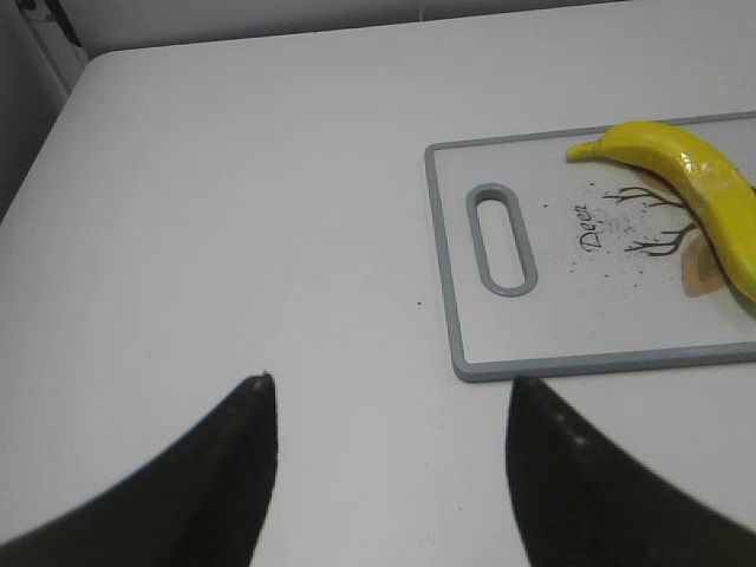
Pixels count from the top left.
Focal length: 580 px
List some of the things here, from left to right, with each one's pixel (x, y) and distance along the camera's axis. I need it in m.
- white cutting board: [598, 302]; 0.390 m
- yellow banana: [721, 197]; 0.404 m

